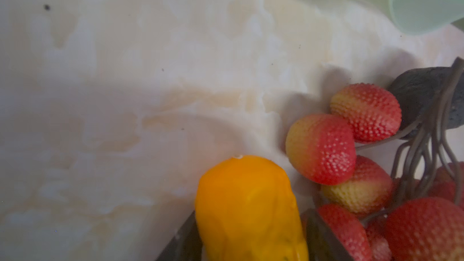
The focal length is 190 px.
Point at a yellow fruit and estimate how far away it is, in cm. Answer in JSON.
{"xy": [247, 216], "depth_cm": 7.0}
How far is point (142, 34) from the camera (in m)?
0.087
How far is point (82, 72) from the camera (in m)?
0.077
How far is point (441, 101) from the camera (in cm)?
11.4
